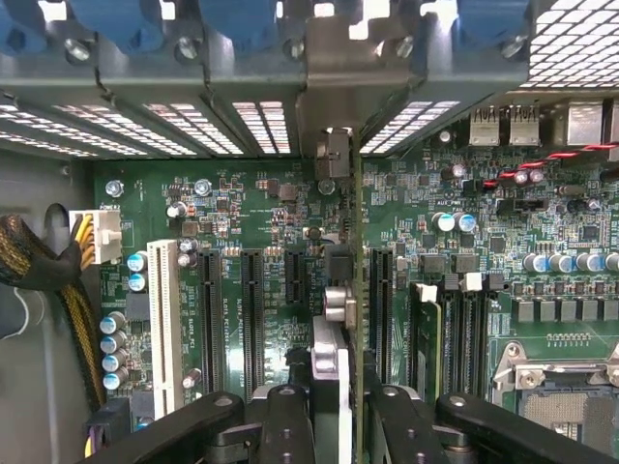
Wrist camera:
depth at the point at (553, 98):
15.0 cm
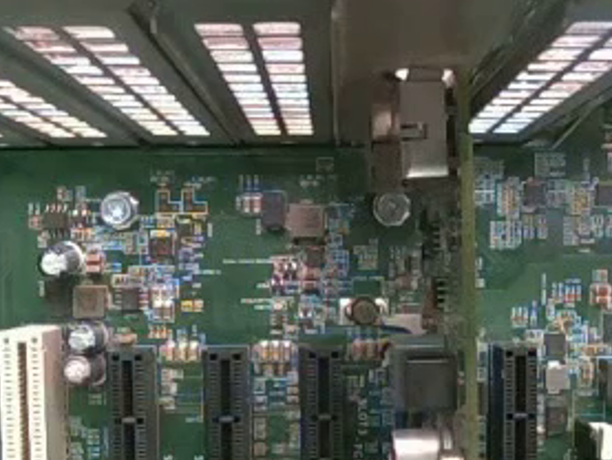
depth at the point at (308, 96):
13.9 cm
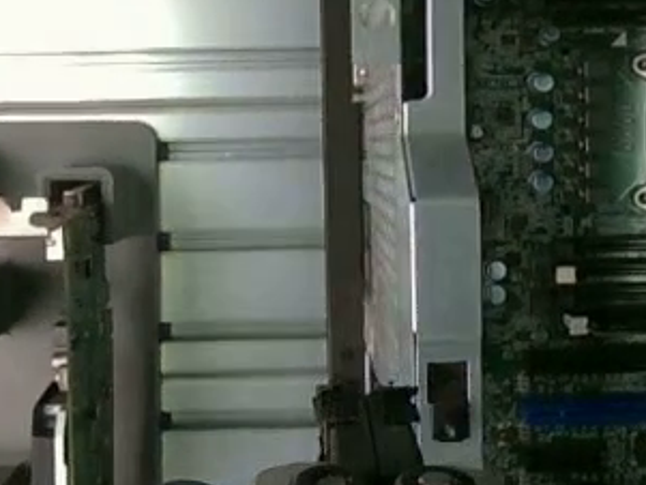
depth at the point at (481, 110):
35.0 cm
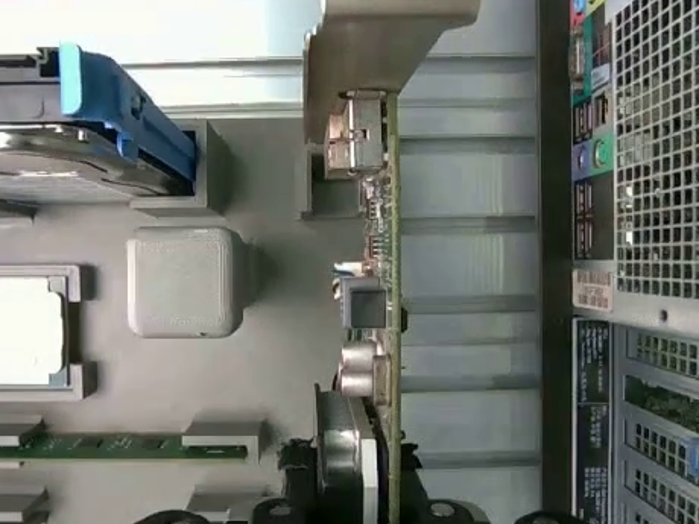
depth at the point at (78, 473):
28.8 cm
